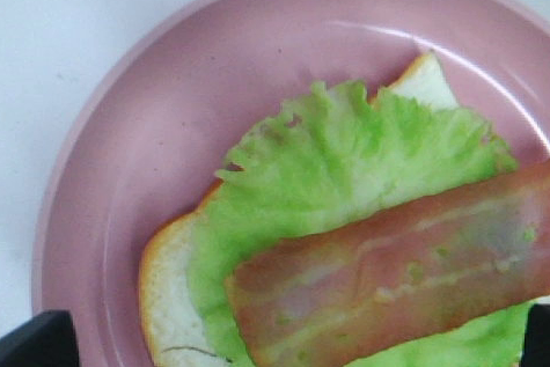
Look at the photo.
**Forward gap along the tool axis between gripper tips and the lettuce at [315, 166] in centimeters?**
The lettuce at [315, 166]: 7.4 cm.

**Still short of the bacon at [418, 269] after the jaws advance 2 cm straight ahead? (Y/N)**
Y.

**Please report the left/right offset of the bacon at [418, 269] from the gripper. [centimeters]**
3.5 cm to the right, approximately.

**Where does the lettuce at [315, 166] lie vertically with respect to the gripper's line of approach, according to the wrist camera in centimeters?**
That's 1.7 cm up, gripper frame.

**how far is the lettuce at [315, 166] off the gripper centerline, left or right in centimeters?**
Roughly 0.6 cm to the right for the lettuce at [315, 166].

